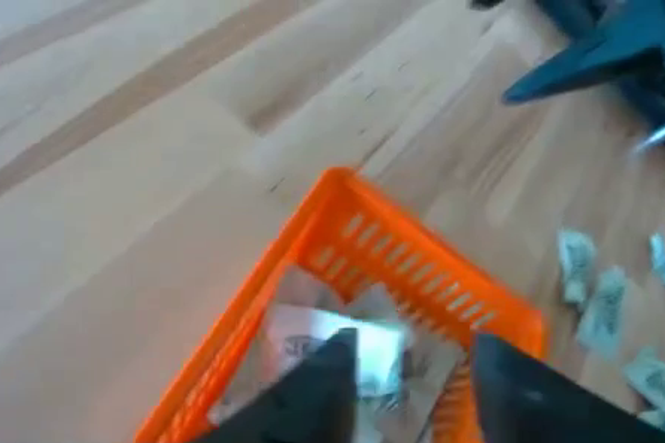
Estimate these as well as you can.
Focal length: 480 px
- remaining fingertip advance to the bin at (388, 269) in centimeters?
- 9.8 centimeters.
- Sideways move to line up with the bin at (388, 269), please. [centimeters]
- 0.6 centimeters to the left.
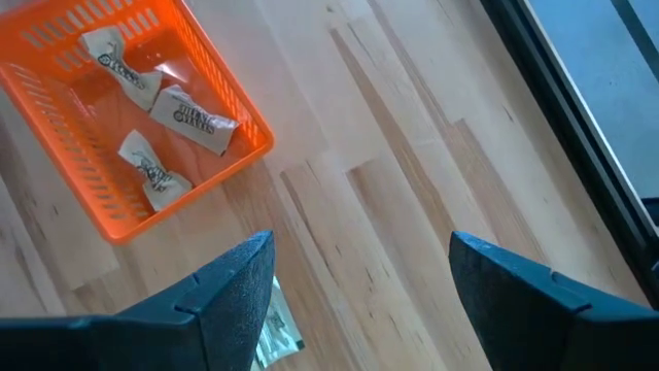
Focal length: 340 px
- remaining fingertip advance to the bin at (62, 155) in centimeters?
- 9.0 centimeters.
- Sideways move to line up with the bin at (62, 155), please. [centimeters]
- 16.9 centimeters to the left.
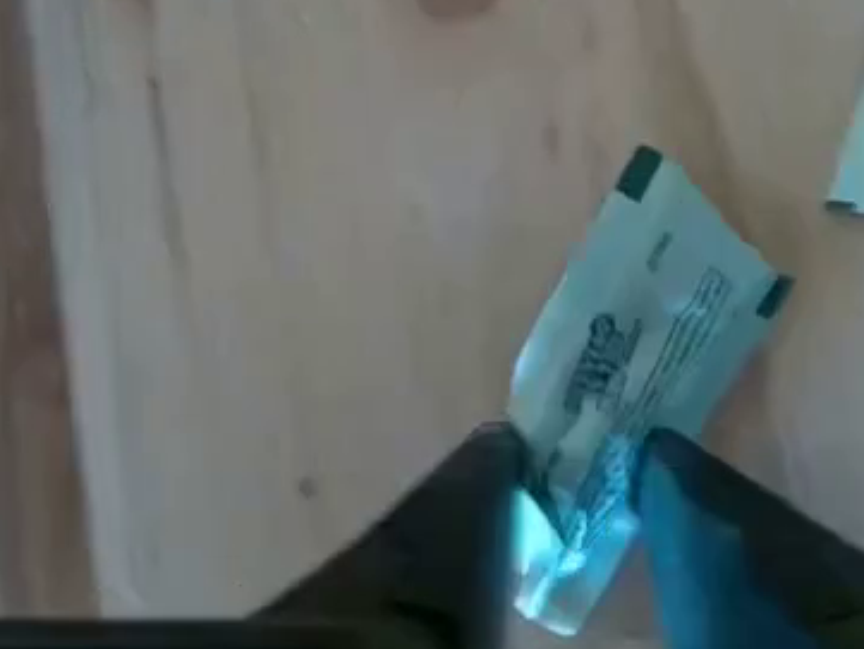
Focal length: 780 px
- Sideways move to line up with the single sachet at (642, 341), please. [centimeters]
- 0.7 centimeters to the right.
